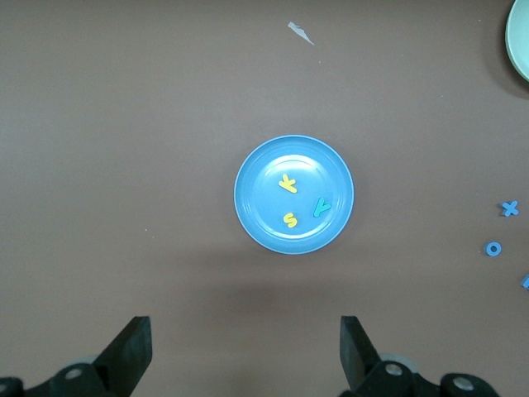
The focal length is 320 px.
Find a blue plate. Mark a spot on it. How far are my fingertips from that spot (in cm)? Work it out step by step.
Where the fingertips would meet: at (246, 323), depth ≈ 16.4 cm
Blue plate: at (294, 189), depth ≈ 54.5 cm
Forward = object depth - fingertip depth = 54.5 - 16.4 = 38.1 cm
Right of the fingertips ≈ 5.7 cm
Down from the fingertips ≈ -8.3 cm
Total distance = √(forward² + right² + down²) = √(38.1² + 5.7² + (-8.3)²) = 39.4 cm
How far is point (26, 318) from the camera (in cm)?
58.7
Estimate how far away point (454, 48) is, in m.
0.53
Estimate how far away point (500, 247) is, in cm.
54.9
